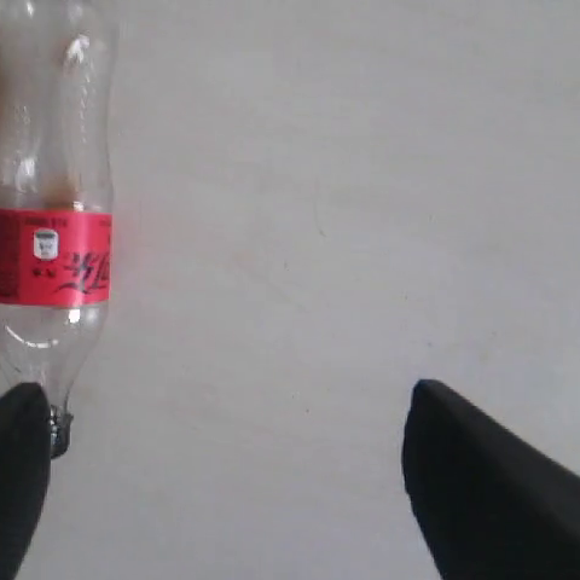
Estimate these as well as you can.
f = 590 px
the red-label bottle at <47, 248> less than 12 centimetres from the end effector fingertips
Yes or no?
No.
